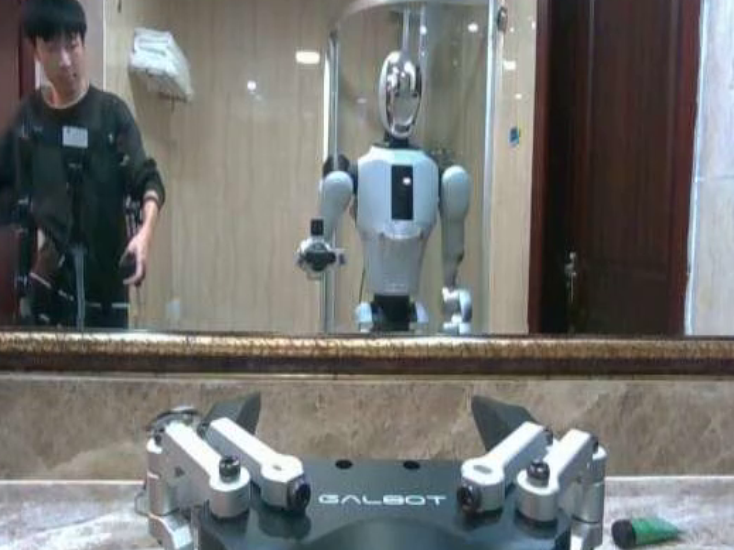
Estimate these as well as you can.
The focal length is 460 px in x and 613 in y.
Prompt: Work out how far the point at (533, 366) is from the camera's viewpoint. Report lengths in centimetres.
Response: 47.5cm.

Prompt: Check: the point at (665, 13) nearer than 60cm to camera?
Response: No.

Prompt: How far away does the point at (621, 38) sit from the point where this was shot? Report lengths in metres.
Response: 1.002m.

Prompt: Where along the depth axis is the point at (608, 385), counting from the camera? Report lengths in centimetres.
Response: 48.1cm.

